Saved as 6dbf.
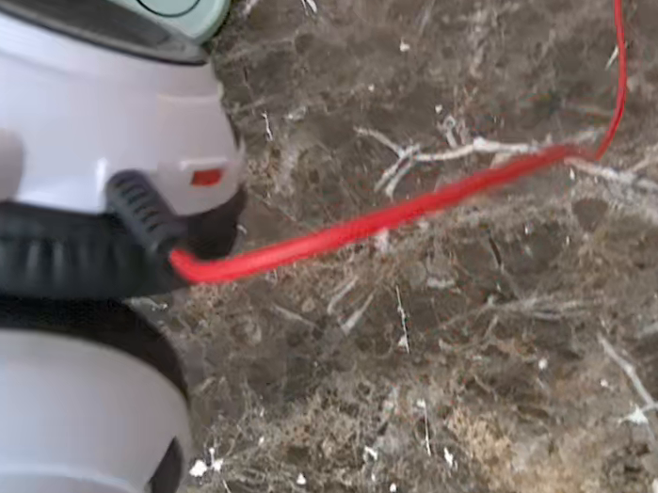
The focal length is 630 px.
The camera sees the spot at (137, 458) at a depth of 16 cm.
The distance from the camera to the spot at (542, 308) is 27 cm.
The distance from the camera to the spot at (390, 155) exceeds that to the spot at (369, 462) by 7 cm.
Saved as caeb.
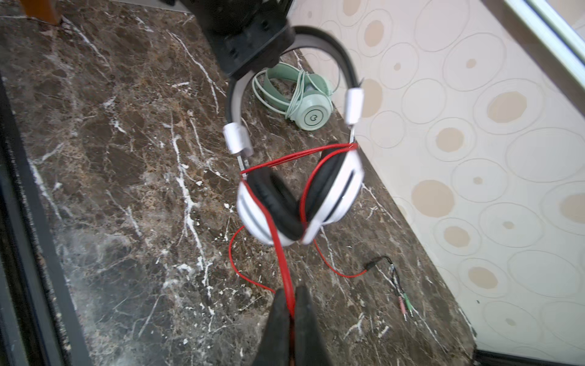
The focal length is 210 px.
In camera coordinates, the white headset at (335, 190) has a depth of 22 cm.
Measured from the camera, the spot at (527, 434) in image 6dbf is 26 cm away.
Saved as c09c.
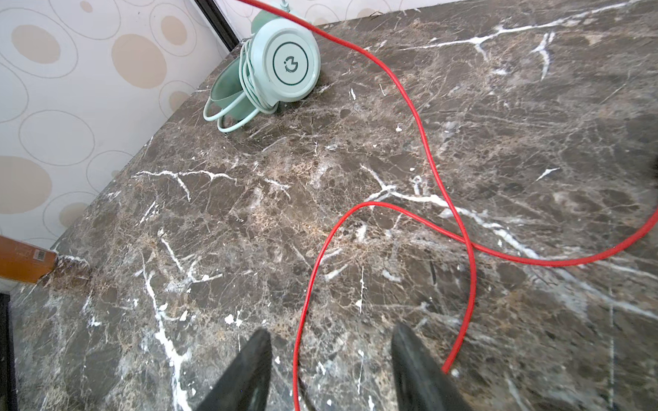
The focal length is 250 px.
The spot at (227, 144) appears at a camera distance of 41 cm.
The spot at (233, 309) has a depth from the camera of 25 cm.
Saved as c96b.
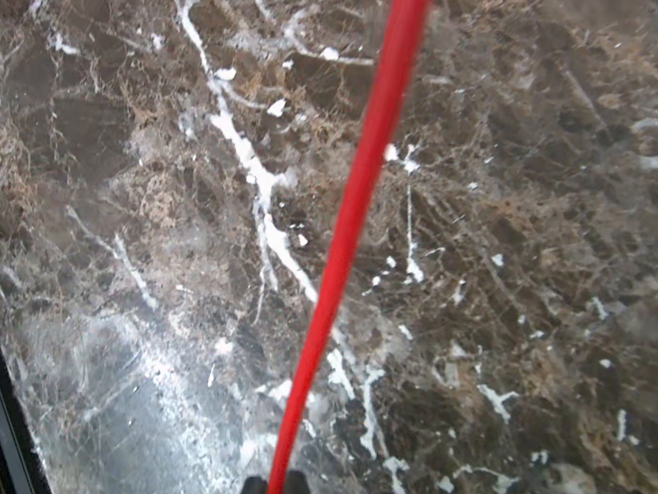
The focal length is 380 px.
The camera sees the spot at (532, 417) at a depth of 16 cm.
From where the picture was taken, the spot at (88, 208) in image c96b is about 20 cm away.
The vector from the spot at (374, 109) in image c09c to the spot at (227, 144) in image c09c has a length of 25 cm.
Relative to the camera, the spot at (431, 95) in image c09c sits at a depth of 28 cm.
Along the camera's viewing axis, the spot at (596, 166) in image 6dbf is 28 cm out.
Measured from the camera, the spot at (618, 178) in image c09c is 17 cm away.
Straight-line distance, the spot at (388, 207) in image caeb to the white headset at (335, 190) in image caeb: 48 cm.
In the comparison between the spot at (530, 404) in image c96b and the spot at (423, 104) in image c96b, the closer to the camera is the spot at (530, 404) in image c96b.
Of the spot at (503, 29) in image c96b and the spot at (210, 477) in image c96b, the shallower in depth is the spot at (210, 477) in image c96b.
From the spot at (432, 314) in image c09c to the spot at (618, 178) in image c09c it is 16 cm.
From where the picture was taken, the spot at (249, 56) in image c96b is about 22 cm away.
